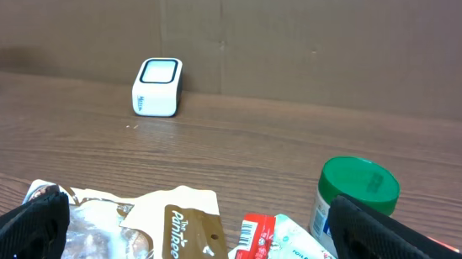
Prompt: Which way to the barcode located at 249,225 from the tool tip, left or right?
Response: right

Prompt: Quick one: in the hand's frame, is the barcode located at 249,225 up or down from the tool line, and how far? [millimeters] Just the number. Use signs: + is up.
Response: -151

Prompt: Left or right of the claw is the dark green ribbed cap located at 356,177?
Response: right

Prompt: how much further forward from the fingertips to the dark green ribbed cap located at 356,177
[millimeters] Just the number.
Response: 134

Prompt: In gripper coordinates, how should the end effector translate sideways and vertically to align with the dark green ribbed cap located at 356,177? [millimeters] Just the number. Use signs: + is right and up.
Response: 147, -96

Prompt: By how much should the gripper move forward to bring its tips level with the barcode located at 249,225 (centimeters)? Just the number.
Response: 12.7

